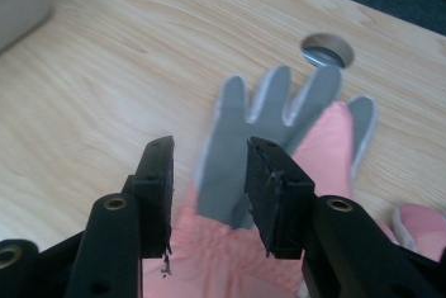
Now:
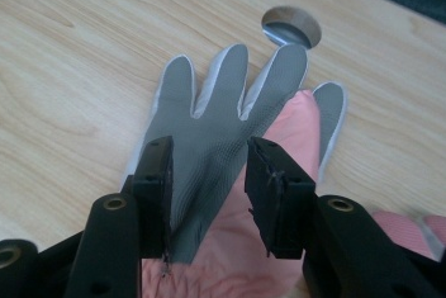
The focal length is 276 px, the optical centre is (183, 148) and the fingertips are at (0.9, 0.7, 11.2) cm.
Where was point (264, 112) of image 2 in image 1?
[305, 119]
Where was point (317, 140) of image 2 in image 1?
[350, 142]
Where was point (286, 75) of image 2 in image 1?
[323, 90]
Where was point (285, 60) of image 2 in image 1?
[322, 78]
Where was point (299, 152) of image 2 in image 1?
[334, 152]
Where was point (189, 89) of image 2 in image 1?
[242, 101]
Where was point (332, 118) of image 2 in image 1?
[363, 125]
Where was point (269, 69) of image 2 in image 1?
[308, 85]
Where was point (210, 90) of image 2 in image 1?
[259, 102]
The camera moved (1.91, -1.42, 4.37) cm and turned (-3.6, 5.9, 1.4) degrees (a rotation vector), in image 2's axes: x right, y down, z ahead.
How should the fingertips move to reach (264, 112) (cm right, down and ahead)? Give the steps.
Match in image 1: (305, 119)
Lens distortion: small
Corrected for the turn = (305, 119) rotated by (3.6, -5.9, -1.4) degrees = (272, 100)
Disparity in y = 100 - 112 = -12 px
Pixels from centre = 100 - 148 = -48 px
Depth = (focal length * move down - pixels from centre * move ahead) / disparity = (276 * (-1.42) - (-48) * 4.37) / (-12) = (-391.92 - (-209.76)) / (-12) = -182.16 / (-12) = 15.2 cm
Right of the camera = (x - centre x) * depth / focal length = (264 - 183) * 15.2 / 276 = 4.5 cm
Down from the camera = (y - centre y) * depth / focal length = (112 - 148) * 15.2 / 276 = -2.0 cm
Offset = (right, down, depth) - fingertips = (4.5, -2.0, 15.2) - (0.9, 0.7, 11.2) = (3.6, -2.7, 4.0) cm
Would the fingertips close on that exact spot? no
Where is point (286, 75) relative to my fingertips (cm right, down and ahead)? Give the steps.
Match in image 1: (323, 90)
Lens distortion: small
Corrected for the turn = (323, 90) rotated by (3.6, -5.9, -1.4) degrees = (289, 72)
Disparity in x = 289 - 286 = 3 px, too small to triangulate
Estimated depth: about 16.6 cm
Right of the camera = (x - centre x) * depth / focal length = (286 - 183) * 16.6 / 276 = 6.2 cm
Down from the camera = (y - centre y) * depth / focal length = (75 - 148) * 16.6 / 276 = -4.4 cm
Offset = (right, down, depth) - fingertips = (6.2, -4.4, 16.6) - (0.9, 0.7, 11.2) = (5.3, -5.1, 5.4) cm
Would the fingertips close on that exact spot? no
